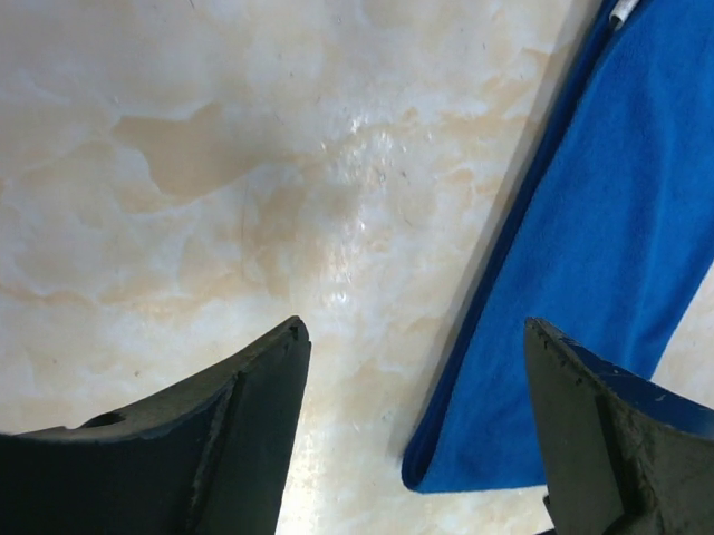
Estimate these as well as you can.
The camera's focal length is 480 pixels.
range to the blue towel at 687,84 from gripper tips (meters): 0.20
